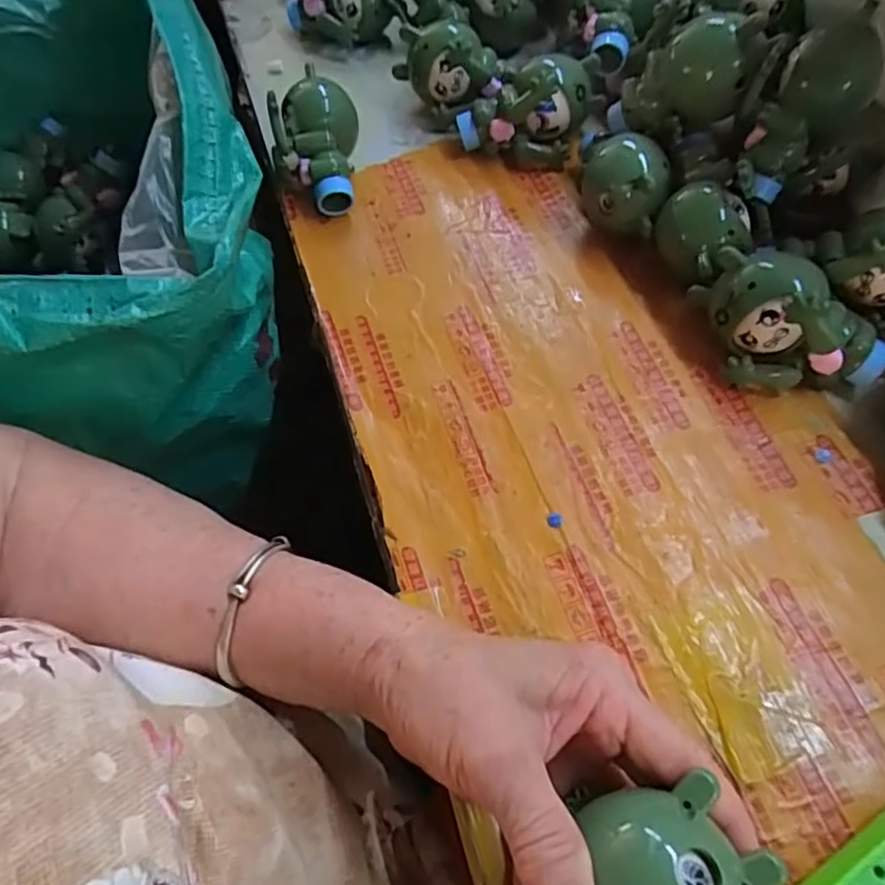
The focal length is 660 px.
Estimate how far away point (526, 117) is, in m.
0.445
